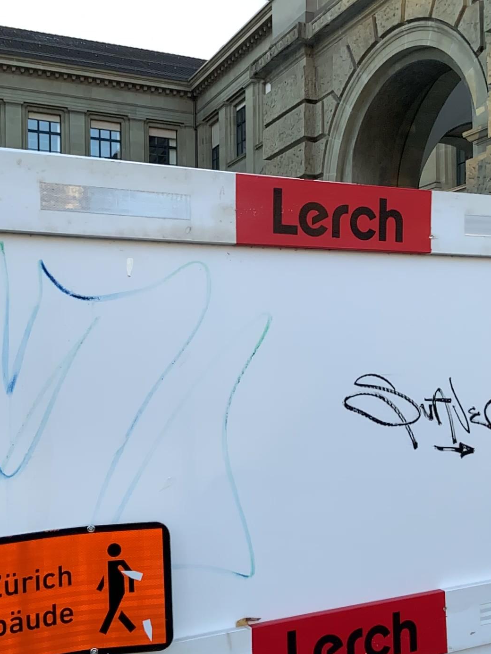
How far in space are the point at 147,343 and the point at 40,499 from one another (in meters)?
0.36

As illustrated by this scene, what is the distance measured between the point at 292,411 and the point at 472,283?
0.59 meters

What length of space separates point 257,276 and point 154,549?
1.97ft

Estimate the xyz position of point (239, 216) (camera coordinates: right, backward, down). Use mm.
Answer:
(-14, -1602, -233)

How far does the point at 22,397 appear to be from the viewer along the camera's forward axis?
1.41 metres

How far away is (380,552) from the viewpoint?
1.74m

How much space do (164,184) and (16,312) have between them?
1.27ft

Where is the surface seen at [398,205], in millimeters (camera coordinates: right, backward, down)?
(352, -1761, -279)

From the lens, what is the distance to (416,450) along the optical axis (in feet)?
5.89

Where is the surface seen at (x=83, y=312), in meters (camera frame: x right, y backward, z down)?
(-0.32, -1.46, -0.03)

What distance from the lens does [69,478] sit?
1434 millimetres

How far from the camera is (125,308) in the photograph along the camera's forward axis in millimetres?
1487

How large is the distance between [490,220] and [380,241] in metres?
0.33

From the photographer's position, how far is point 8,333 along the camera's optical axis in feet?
4.60

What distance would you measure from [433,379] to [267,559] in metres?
0.60

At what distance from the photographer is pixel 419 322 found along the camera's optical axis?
1821 millimetres

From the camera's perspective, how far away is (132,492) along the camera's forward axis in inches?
57.8

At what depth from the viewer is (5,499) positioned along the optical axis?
1.38 metres
